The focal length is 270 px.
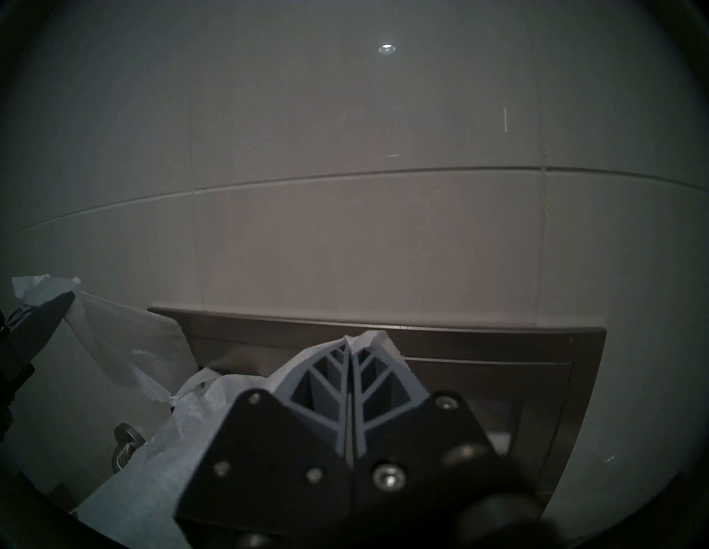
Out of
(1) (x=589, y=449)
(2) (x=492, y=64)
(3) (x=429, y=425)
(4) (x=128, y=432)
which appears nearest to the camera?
(3) (x=429, y=425)

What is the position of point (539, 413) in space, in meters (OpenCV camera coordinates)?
(0.159, 0.119, 0.199)

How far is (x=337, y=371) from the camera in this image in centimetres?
10.2

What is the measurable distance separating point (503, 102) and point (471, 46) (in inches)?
1.94

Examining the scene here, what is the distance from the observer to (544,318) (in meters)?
0.194

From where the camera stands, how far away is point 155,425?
1.067 feet

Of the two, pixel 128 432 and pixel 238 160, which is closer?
pixel 238 160

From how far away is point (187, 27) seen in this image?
0.701 feet

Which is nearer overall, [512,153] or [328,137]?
[512,153]

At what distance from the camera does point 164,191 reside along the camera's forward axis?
0.822 ft

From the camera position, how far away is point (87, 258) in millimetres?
300

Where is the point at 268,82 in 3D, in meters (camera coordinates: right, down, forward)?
(-0.069, -0.160, 0.208)

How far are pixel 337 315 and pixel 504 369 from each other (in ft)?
0.468

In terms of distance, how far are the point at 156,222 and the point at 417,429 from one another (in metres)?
0.307

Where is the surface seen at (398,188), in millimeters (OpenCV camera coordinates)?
(37, -64, 203)

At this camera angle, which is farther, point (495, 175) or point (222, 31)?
point (222, 31)

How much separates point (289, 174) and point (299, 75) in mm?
81

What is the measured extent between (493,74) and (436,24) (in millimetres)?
58

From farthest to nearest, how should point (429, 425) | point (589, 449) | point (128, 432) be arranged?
point (128, 432) → point (589, 449) → point (429, 425)

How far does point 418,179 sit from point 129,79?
0.340 metres

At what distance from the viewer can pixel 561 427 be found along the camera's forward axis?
0.644 ft

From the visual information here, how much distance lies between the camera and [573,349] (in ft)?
0.607

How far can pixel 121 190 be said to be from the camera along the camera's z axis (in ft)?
0.870
